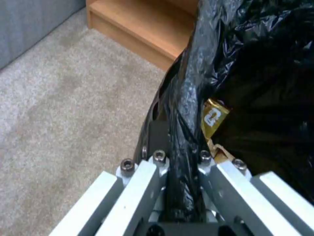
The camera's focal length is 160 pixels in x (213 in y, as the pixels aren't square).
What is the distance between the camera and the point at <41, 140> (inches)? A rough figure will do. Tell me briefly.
About 15 inches from the camera.
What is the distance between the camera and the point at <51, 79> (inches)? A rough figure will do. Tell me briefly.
About 18 inches from the camera.
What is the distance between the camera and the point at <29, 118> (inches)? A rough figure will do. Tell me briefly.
About 15 inches from the camera.
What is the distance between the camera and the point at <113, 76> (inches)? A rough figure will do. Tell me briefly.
About 21 inches from the camera.
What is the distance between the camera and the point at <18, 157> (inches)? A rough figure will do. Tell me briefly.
About 14 inches from the camera.
